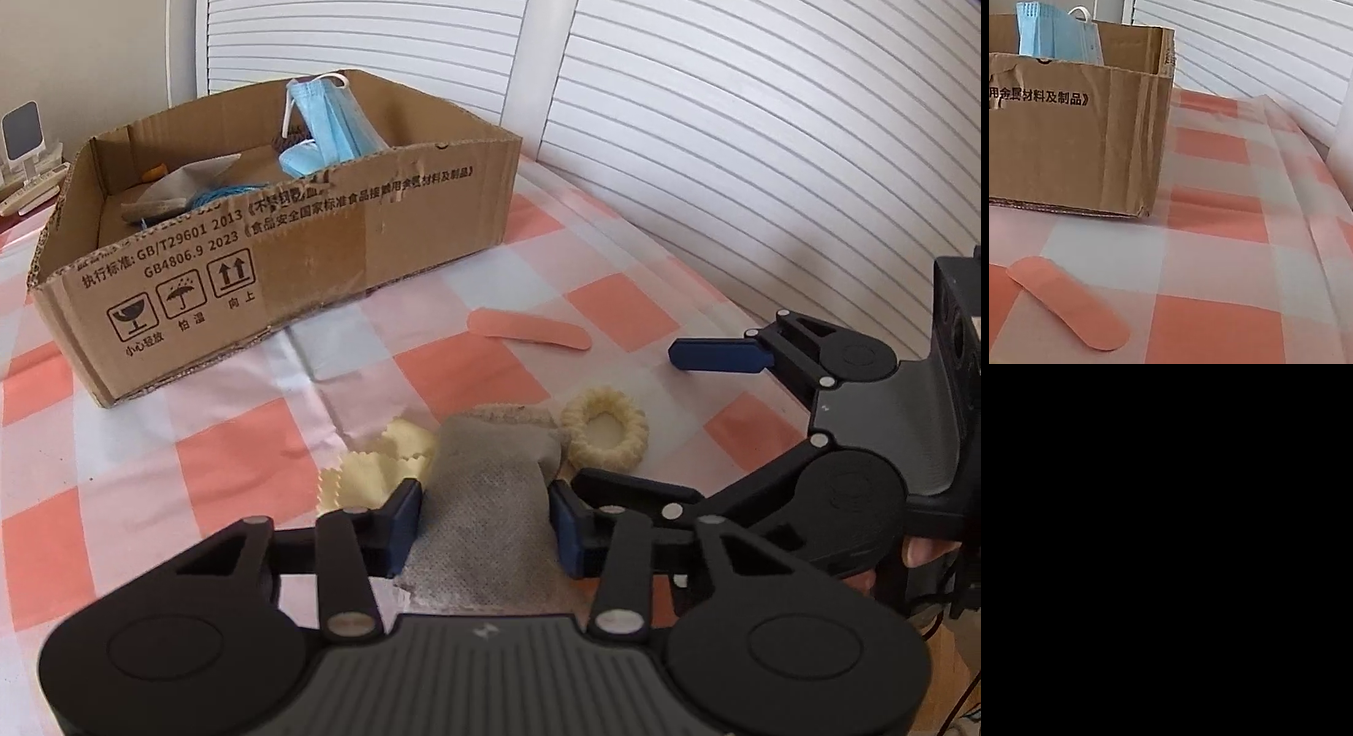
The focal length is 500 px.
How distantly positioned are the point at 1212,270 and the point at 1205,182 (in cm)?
10.0

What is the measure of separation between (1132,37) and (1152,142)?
0.249 metres

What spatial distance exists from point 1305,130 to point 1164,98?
34.5 cm

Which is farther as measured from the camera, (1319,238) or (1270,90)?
(1270,90)

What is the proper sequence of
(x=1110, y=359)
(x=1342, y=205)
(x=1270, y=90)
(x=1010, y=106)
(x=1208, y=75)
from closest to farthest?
(x=1110, y=359) < (x=1010, y=106) < (x=1342, y=205) < (x=1270, y=90) < (x=1208, y=75)

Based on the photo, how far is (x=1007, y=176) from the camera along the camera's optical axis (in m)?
0.244

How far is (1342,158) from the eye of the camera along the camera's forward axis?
431 millimetres

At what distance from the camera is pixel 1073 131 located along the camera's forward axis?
0.769 ft

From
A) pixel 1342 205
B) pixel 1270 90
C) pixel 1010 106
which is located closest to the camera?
pixel 1010 106

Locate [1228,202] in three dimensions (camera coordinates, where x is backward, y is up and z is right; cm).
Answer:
(-30.5, -1.2, 3.5)

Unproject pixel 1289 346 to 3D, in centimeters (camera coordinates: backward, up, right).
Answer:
(-19.6, -6.5, 5.1)

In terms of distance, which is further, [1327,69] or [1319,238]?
[1327,69]

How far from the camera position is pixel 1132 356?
175mm

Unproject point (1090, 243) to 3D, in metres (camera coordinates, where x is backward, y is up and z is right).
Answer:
(-0.240, -0.030, -0.039)

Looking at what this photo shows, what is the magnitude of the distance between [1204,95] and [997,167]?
0.313m

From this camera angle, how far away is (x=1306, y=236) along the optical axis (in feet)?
0.942

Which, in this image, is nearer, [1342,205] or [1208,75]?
[1342,205]

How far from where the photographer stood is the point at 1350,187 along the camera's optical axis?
1.383 feet

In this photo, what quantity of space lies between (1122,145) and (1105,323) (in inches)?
3.44

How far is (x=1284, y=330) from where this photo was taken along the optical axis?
205 mm

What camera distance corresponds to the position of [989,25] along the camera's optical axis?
0.446m

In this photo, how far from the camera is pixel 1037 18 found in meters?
0.298
